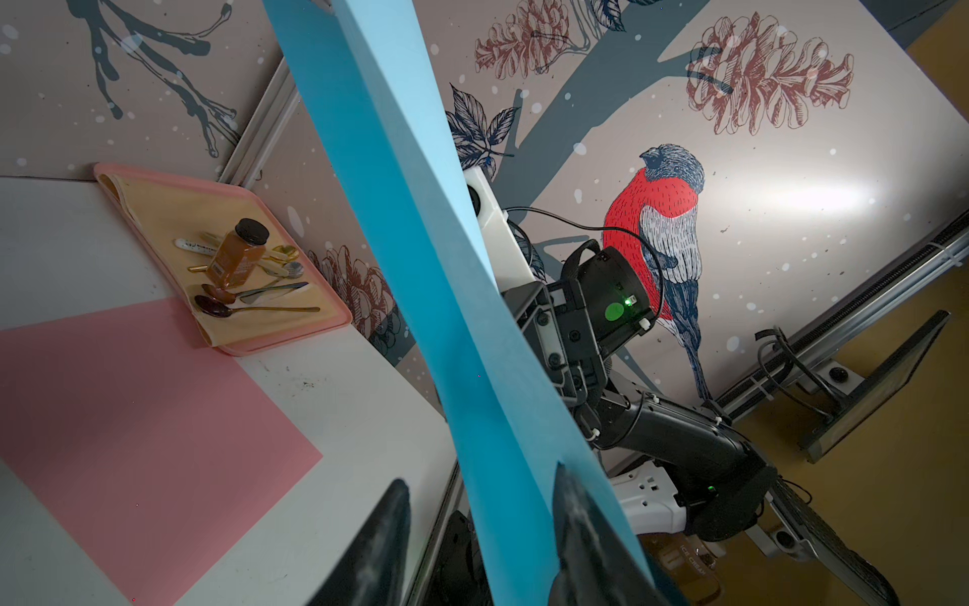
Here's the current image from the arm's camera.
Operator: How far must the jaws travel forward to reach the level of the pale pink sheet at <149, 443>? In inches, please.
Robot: 7.3
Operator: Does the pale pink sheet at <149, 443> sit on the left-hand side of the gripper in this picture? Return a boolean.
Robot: True
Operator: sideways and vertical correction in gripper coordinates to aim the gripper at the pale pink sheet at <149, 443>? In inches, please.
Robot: left: 13.5 / down: 7.7
